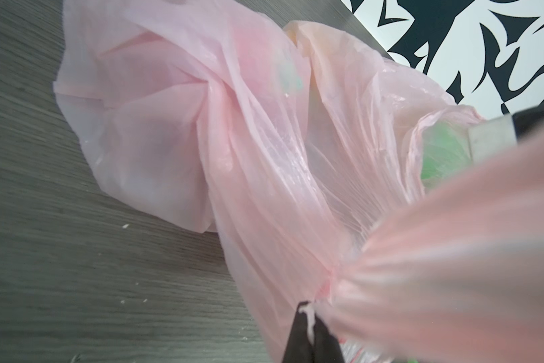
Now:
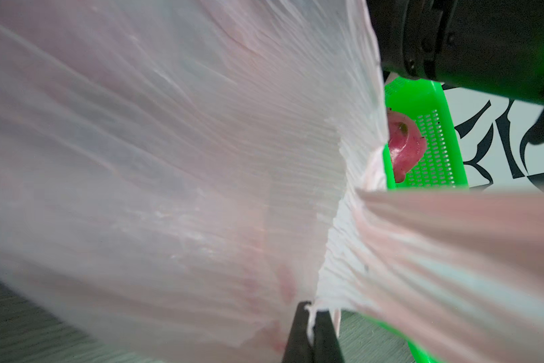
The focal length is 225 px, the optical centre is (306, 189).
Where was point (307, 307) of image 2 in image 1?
on the gripper
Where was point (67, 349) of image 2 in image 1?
[202, 340]
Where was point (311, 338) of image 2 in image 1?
on the gripper
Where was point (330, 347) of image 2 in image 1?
on the gripper
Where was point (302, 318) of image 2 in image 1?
on the gripper
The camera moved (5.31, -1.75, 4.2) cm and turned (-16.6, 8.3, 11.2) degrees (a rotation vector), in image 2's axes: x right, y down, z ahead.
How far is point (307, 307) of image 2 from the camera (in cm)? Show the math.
Same point in image 1: it moves with the camera, so can't triangulate
Depth by eye ≈ 8.8 cm
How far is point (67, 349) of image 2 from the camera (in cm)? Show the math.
Same point in image 1: (202, 340)
Lens distortion: small, but non-square pixels can throw off triangulation
Depth by eye ≈ 12.3 cm
